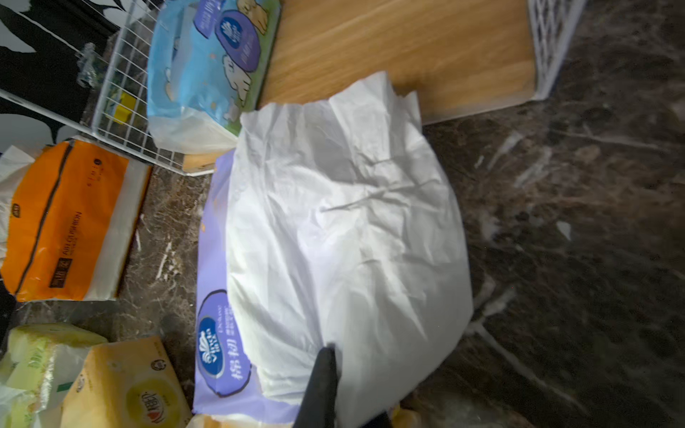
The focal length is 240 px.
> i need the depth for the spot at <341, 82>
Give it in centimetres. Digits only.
17.6
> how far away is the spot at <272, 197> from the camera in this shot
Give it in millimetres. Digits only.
94
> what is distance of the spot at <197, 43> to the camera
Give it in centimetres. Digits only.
19.9
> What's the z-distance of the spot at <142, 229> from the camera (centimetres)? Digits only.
28.7
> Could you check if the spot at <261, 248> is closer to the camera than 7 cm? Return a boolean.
false
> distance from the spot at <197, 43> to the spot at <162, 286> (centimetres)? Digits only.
21.5
